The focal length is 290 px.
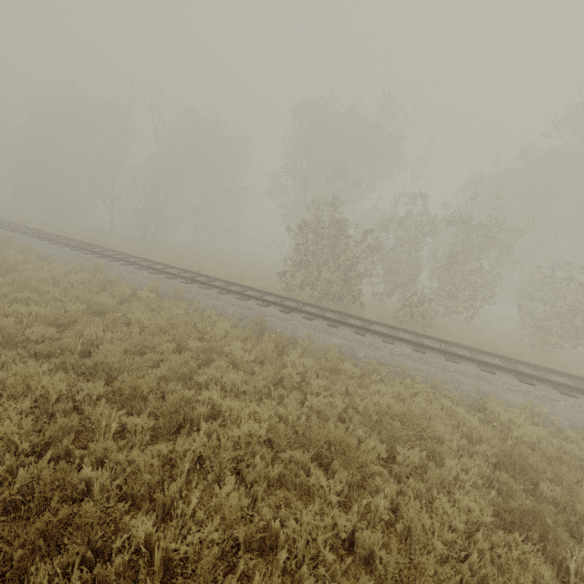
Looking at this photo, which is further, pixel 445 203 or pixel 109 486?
pixel 445 203

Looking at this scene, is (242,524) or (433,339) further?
(433,339)

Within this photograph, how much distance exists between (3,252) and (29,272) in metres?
5.21

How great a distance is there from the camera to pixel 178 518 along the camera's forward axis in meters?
3.34

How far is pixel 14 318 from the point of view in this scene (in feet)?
22.9

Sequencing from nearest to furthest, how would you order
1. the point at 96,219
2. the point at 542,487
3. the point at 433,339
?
the point at 542,487, the point at 433,339, the point at 96,219

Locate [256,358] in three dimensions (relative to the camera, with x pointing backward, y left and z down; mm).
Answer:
(-7828, 942, 1774)

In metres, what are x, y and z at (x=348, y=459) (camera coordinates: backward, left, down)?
(-4.49, -0.86, 2.57)

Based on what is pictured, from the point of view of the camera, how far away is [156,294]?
455 inches

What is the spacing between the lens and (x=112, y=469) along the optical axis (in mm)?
3816

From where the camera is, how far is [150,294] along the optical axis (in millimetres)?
10656

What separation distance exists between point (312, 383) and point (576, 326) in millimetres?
12831

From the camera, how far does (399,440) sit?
5137mm

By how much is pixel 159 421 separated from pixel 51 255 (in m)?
14.4

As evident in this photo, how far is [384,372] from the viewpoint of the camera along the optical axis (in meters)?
7.98

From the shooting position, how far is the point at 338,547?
3523 millimetres

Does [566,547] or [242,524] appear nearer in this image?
[242,524]

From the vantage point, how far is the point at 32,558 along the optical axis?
8.53 feet

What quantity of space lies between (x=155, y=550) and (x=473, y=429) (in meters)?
6.34

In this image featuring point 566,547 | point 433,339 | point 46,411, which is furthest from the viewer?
point 433,339

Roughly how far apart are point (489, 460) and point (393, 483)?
2239mm

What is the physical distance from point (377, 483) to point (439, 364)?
5648 millimetres

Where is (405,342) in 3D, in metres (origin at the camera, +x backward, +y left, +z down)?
(-10.10, -3.93, 1.75)
